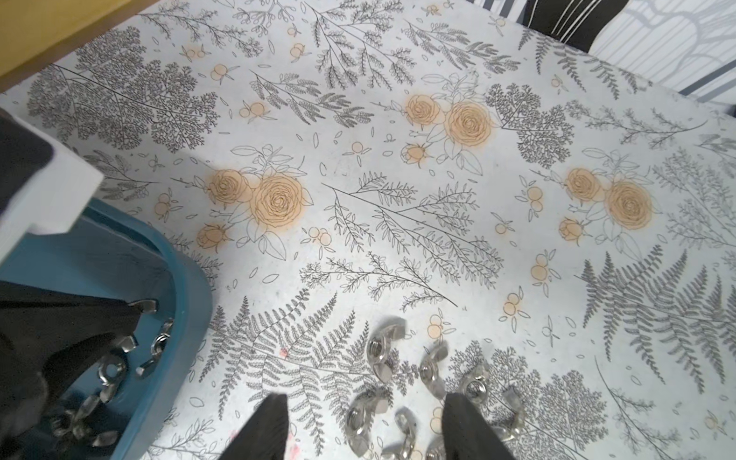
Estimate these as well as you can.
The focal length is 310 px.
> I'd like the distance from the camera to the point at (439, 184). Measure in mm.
256 mm.
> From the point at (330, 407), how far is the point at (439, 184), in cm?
17.6 cm.
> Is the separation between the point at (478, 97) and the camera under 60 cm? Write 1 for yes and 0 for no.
1
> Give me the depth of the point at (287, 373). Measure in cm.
22.1 cm.
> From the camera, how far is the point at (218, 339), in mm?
223 mm.
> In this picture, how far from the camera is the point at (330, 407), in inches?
8.6 in.
